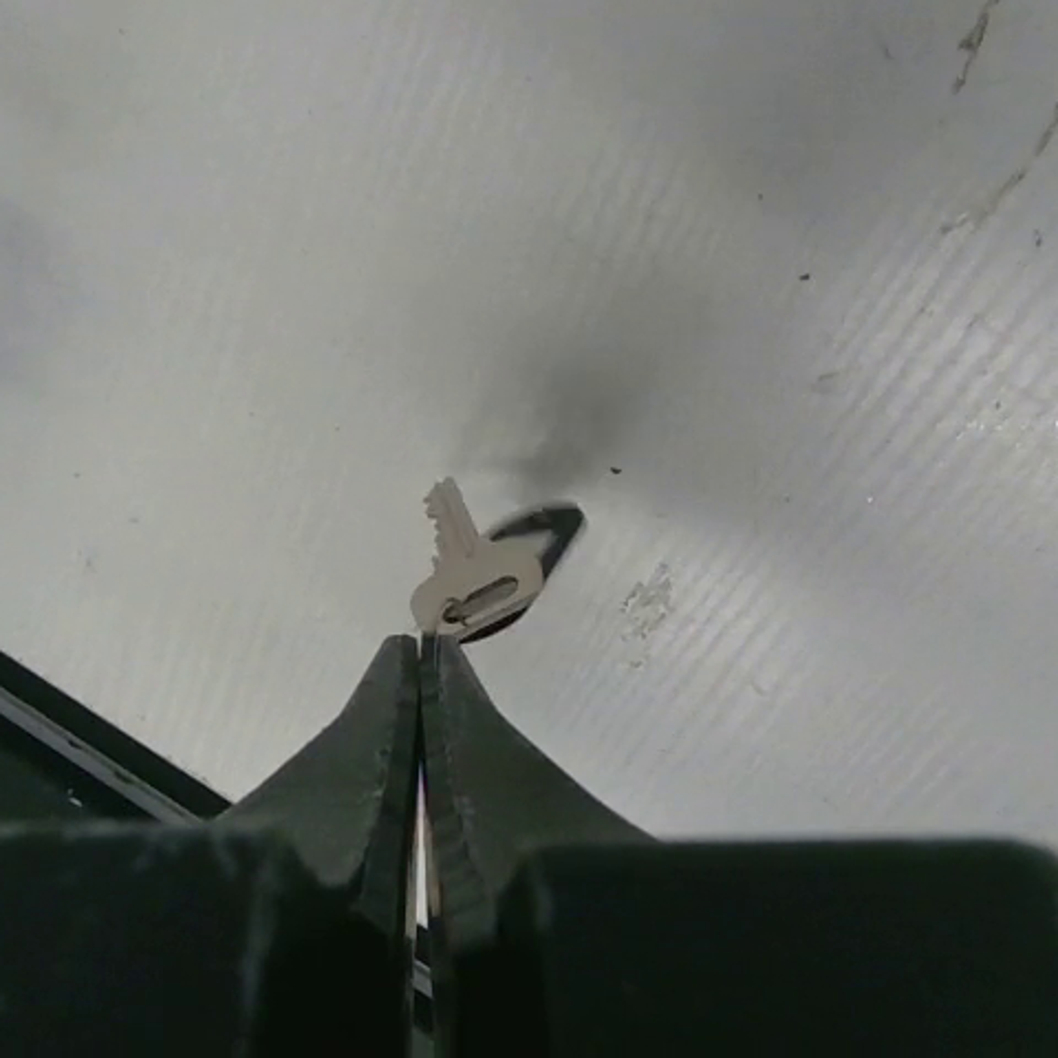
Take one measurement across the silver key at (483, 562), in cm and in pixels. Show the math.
Real size: about 1.9 cm
Opposite edges: (436, 556), (541, 570)
Size in the image = sqrt((541 - 436)^2 + (570 - 556)^2) = 106 px
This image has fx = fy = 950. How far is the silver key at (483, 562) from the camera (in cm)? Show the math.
Depth = focal length * real size / size in the image = 950 * 1.9 / 106 = 17.0 cm
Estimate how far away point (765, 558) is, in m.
0.195
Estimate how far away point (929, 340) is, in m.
0.172
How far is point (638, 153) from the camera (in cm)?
17.8
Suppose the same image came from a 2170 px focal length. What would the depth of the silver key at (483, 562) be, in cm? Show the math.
Depth = focal length * real size / size in the image = 2170 * 1.9 / 106 = 38.9 cm
